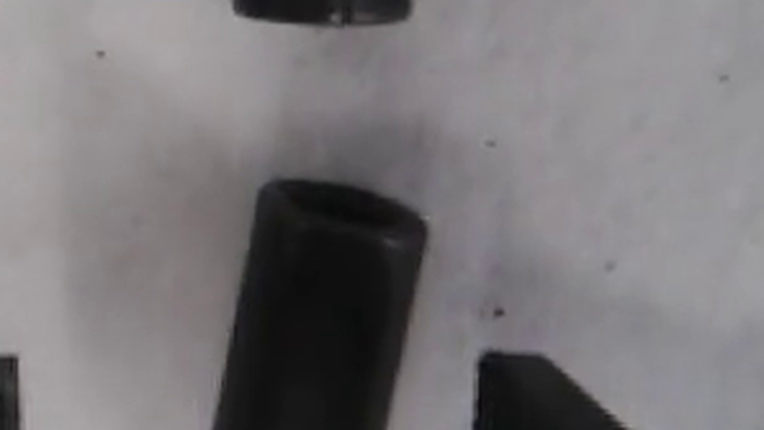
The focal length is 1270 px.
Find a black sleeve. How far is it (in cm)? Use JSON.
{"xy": [312, 361], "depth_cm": 12.7}
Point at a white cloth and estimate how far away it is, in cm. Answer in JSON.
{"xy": [744, 65], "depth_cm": 12.8}
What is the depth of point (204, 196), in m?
0.139
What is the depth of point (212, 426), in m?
0.143
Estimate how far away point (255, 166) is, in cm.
13.8
